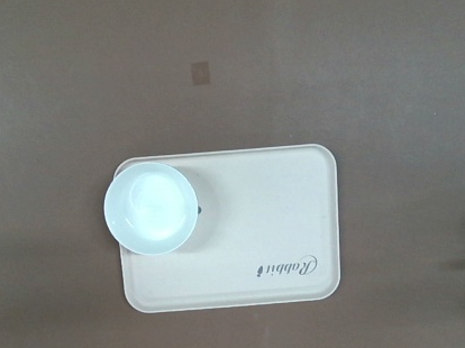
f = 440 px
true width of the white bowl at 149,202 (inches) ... 4.6
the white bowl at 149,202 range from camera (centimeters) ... 58.8
